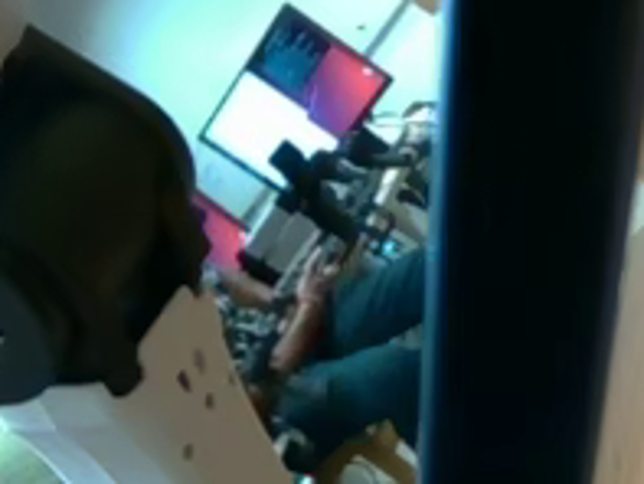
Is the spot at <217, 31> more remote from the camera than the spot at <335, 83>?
Yes
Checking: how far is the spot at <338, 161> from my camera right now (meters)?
2.80 metres
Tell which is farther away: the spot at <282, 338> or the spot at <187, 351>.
The spot at <282, 338>
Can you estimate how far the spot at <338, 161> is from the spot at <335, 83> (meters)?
0.23 metres
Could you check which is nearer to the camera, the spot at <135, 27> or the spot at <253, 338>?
The spot at <253, 338>
